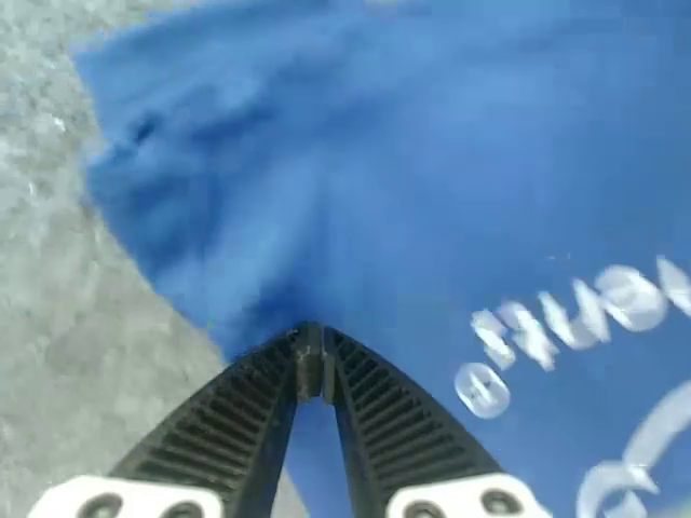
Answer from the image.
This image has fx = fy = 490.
Which one is more in the foreground, the blue shirt near column 433, row 161 or the point at column 460, row 337?
The blue shirt near column 433, row 161.
Next, the distance between the blue shirt near column 433, row 161 and the point at column 146, row 319.
0.099 meters.
The point at column 491, row 472 — depth?
0.082 meters.
Give the 3D distance separating the point at column 491, row 472 and the point at column 333, row 325.
0.068 meters.
